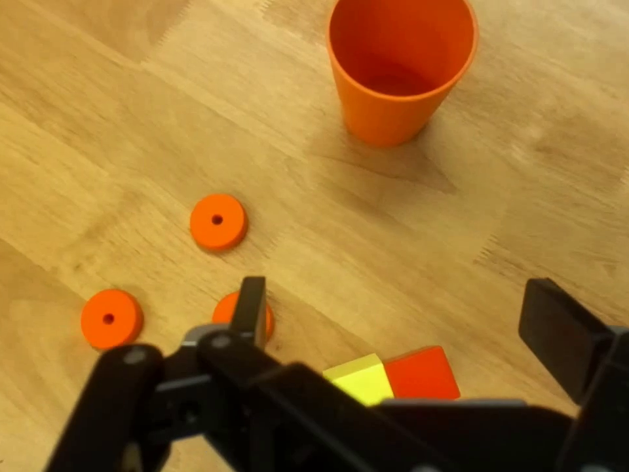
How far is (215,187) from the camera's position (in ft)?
1.049

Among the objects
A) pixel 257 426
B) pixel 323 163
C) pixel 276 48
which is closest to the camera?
pixel 257 426

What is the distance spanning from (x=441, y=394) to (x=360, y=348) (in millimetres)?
56

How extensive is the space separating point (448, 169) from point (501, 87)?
0.070 m

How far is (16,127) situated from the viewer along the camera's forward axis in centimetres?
33.6

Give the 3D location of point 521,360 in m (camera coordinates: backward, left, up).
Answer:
(-0.288, -0.123, -0.074)

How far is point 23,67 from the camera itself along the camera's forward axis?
0.346 m

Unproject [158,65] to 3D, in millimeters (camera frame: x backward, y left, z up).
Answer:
(-342, 111, 122)

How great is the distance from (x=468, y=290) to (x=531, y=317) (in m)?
0.145

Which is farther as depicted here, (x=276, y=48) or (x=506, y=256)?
(x=276, y=48)

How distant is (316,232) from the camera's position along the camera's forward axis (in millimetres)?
310

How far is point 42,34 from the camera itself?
1.152ft

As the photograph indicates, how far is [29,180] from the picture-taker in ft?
1.071

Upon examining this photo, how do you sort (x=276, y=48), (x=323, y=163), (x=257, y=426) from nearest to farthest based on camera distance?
(x=257, y=426), (x=323, y=163), (x=276, y=48)

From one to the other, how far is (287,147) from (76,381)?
20.1cm

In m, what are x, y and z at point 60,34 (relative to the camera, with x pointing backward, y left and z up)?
(-0.350, 0.187, 0.148)

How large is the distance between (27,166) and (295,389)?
1.043 feet

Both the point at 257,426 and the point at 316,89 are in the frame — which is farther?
the point at 316,89

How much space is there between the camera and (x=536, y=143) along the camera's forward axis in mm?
318

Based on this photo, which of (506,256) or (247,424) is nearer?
(247,424)

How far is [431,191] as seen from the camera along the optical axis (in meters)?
0.313

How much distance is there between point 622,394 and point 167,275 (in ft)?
0.870

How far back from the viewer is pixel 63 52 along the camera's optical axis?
13.68 inches
